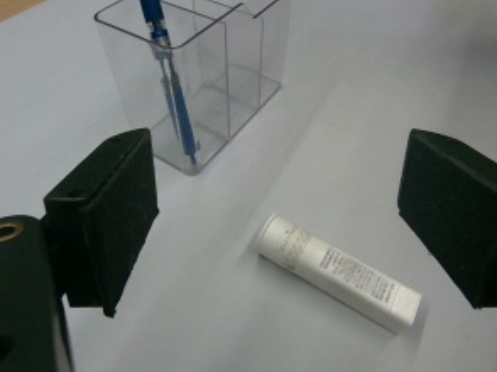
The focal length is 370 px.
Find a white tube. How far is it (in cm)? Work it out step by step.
Location: (357, 284)
Edges: (263, 231), (414, 317)
Size in pixels = √((414 − 263)² + (317 − 231)²) = 174 px
Real size ≈ 8.7 cm
Depth = focal length × real size ÷ size in pixels = 370 × 8.7 ÷ 174 = 18.5 cm
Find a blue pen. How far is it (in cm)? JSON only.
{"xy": [151, 4], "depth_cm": 21.4}
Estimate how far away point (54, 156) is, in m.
0.271
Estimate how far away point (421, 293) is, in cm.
20.7
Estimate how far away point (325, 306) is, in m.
0.201
